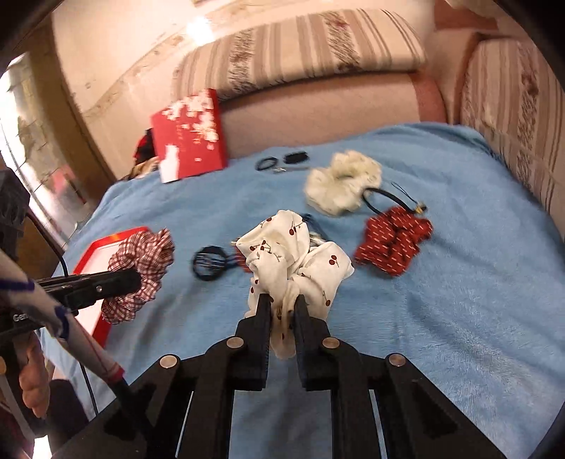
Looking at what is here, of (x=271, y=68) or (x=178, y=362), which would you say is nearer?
(x=178, y=362)

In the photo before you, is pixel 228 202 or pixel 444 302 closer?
pixel 444 302

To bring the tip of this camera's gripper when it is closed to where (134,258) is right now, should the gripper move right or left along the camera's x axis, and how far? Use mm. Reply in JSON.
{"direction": "left", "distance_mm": 118}

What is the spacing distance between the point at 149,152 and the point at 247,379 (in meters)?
1.000

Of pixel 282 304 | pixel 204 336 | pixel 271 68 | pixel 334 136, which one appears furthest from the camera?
pixel 334 136

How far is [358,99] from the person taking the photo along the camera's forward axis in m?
0.432

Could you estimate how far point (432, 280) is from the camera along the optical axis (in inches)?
7.09

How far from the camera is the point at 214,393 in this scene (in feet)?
0.164

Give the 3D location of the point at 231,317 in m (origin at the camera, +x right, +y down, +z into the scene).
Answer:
(-0.052, 0.082, 0.227)

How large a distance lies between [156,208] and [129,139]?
94.1 cm

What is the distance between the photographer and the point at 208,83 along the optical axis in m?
0.455

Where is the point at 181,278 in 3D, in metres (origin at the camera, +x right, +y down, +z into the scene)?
(-0.142, 0.050, 0.291)

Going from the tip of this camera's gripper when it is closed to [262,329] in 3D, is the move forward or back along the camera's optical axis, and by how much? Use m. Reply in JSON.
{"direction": "back", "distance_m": 0.043}

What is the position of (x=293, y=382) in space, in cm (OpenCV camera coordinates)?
(1.3, 11.9, 15.9)

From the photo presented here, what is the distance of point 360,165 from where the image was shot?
29.2 centimetres

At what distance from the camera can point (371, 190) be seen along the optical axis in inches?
10.75

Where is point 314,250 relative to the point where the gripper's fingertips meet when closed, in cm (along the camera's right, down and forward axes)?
(2.1, -3.2, 0.3)

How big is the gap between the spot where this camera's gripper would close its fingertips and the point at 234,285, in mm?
143

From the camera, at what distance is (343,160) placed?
0.987ft

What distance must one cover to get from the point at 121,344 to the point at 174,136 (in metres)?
0.540

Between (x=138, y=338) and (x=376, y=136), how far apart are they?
622mm

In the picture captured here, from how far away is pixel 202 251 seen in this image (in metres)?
0.294

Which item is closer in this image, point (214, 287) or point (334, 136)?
point (214, 287)

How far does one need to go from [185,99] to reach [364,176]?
510 millimetres

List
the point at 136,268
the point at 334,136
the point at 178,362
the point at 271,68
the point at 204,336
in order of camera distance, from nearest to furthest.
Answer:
the point at 178,362, the point at 136,268, the point at 204,336, the point at 271,68, the point at 334,136

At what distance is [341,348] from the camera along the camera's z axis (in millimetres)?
72

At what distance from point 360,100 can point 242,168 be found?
1.149 ft
